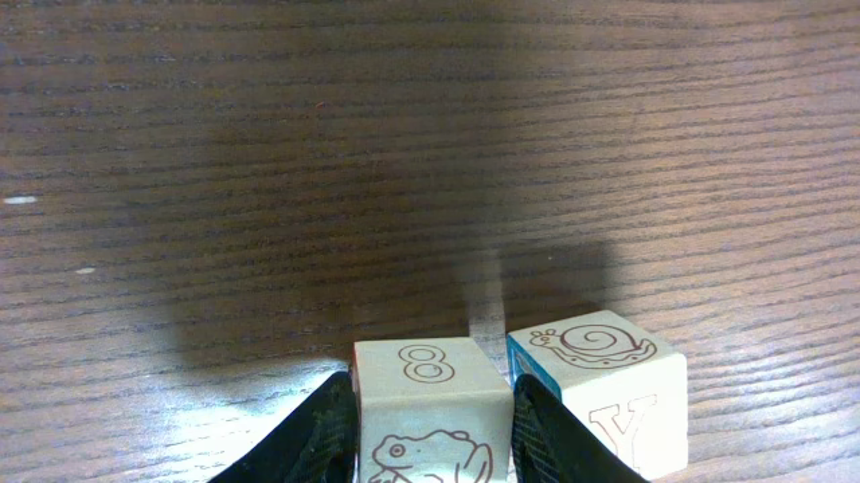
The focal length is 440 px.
The whitish block @ x=613, y=369 is positioned to the gripper's right.
Along the camera's viewing axis, the whitish block @ x=613, y=369 is 9.2 cm out.
